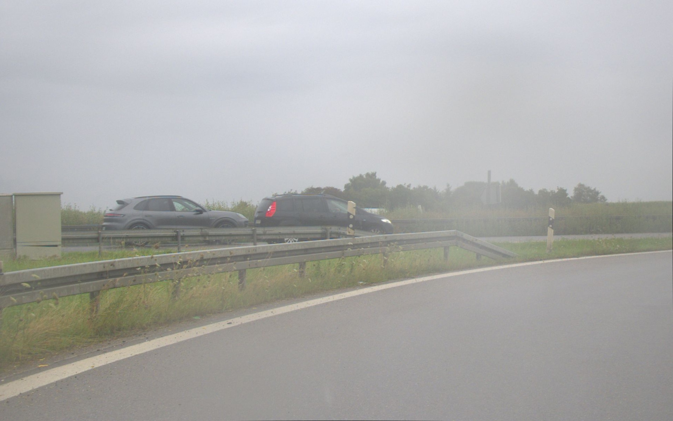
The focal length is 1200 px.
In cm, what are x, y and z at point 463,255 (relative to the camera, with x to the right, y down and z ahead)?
(293, 111, 2725)

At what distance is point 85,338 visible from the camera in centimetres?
1131

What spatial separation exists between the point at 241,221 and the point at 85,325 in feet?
79.6

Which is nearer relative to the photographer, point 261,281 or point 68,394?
point 68,394

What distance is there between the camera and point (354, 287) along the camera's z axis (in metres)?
18.4

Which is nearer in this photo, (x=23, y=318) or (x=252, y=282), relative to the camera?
(x=23, y=318)

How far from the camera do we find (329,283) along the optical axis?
1835cm

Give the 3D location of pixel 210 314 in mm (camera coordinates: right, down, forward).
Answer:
(-1429, 1242, 13848)

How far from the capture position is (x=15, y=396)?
27.5 ft

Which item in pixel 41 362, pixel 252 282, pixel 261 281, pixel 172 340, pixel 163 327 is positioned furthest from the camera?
pixel 261 281

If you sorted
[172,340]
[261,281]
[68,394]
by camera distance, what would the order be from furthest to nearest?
[261,281]
[172,340]
[68,394]

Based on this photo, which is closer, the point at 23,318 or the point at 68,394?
the point at 68,394

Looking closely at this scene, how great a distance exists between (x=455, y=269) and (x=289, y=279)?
568 centimetres

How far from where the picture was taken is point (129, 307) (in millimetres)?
12186

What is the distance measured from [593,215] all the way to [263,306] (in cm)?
3588

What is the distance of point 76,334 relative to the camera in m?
11.4

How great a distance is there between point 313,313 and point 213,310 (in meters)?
1.30

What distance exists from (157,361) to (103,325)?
70.2 inches

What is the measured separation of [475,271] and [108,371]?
44.2 feet

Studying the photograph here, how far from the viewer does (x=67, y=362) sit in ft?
32.9

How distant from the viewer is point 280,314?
14.3 m

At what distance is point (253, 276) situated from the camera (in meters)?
16.5

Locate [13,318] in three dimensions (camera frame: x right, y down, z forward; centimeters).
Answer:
(-312, 108, 1168)
